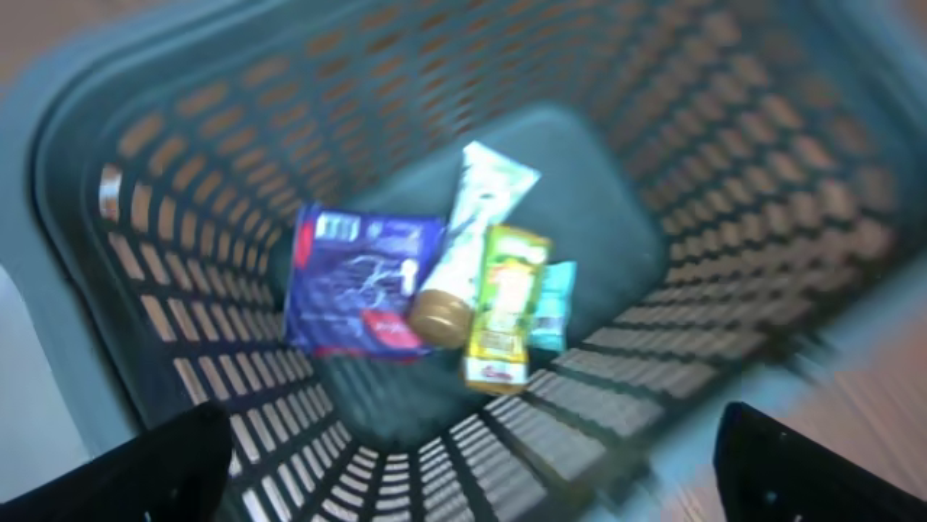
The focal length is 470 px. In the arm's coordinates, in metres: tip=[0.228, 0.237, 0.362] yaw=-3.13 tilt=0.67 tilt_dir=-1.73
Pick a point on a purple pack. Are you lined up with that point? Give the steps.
Purple pack: at (365, 254)
Going straight down, the gripper lands at: (412, 376)
Offset right in the picture ≈ -0.044 m
Offset up in the picture ≈ 0.099 m
Picture right, in the arm's axes = (cos(yaw), sin(yaw)) = (cos(-3.13), sin(-3.13)) = (-1.000, -0.012)
Picture up, in the arm's axes = (-sin(yaw), cos(yaw)) = (0.012, -1.000)
Move = offset right × picture right + offset up × picture up = -0.044 × (-1.000, -0.012) + 0.099 × (0.012, -1.000) = (0.045, -0.098) m
Goal = tip + move = (0.228, 0.237) + (0.045, -0.098) = (0.273, 0.139) m
Distance to move = √(0.045² + (-0.098)²) = 0.108 m
Lined up (within 0.02 m)? 0.108 ≥ 0.02, so no
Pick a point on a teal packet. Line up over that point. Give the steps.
Teal packet: at (552, 312)
Going straight down, the gripper lands at: (412, 376)
Offset right in the picture ≈ 0.122 m
Offset up in the picture ≈ 0.058 m
Picture right, in the arm's axes = (cos(yaw), sin(yaw)) = (cos(-3.13), sin(-3.13)) = (-1.000, -0.012)
Picture up, in the arm's axes = (-sin(yaw), cos(yaw)) = (0.012, -1.000)
Move = offset right × picture right + offset up × picture up = 0.122 × (-1.000, -0.012) + 0.058 × (0.012, -1.000) = (-0.121, -0.059) m
Goal = tip + move = (0.228, 0.237) + (-0.121, -0.059) = (0.107, 0.178) m
Distance to move = √((-0.121)² + (-0.059)²) = 0.135 m
Lined up to begin with (within 0.02 m)? 0.135 ≥ 0.02, so no
